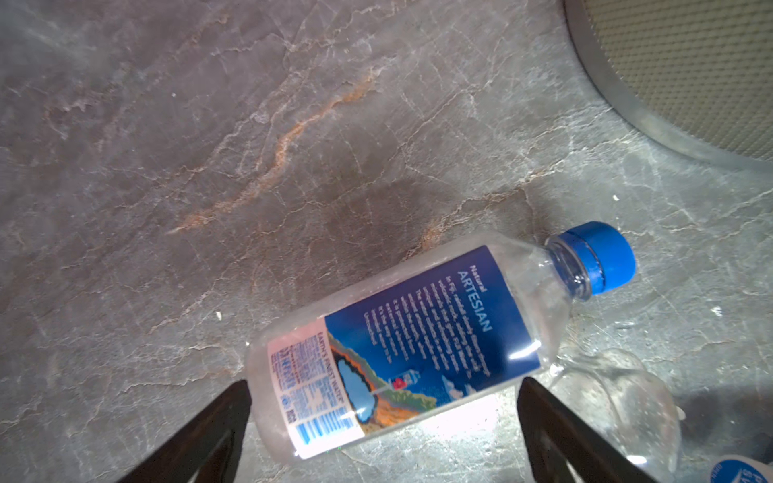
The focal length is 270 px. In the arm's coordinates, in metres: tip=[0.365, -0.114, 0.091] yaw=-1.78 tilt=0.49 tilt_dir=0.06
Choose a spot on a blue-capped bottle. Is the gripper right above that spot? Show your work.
Blue-capped bottle: at (409, 347)
Spot straight below the gripper: (386, 376)
Error right in the image ≈ 0.009 m
Error up in the image ≈ 0.011 m
Image right, in the arm's axes = (cos(yaw), sin(yaw)) = (cos(-1.78), sin(-1.78)) = (-0.208, -0.978)
Image up, in the arm's axes = (-sin(yaw), cos(yaw)) = (0.978, -0.208)
Move = error right × image right + error up × image up = 0.009 × (-0.208, -0.978) + 0.011 × (0.978, -0.208) = (0.009, -0.011) m
Target = tip + move = (0.365, -0.114) + (0.009, -0.011) = (0.374, -0.125) m
Distance to move = √(0.009² + (-0.011)²) = 0.014 m
Lined up (within 0.02 m)? 0.014 < 0.02, so yes
